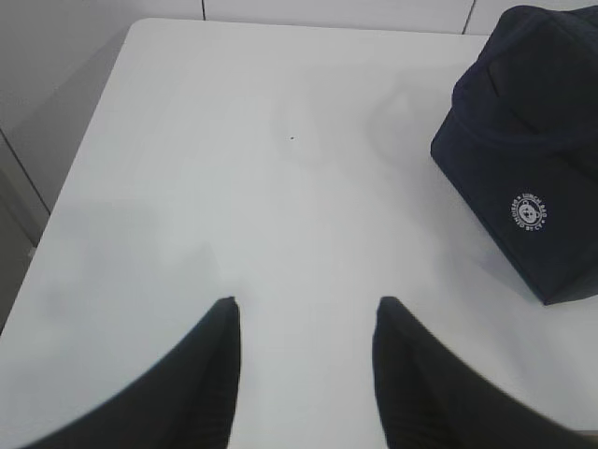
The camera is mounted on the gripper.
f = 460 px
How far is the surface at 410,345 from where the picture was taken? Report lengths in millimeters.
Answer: Approximately 91 mm.
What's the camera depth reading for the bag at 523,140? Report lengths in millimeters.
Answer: Approximately 346 mm.
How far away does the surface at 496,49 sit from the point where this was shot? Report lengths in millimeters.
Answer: Approximately 388 mm.
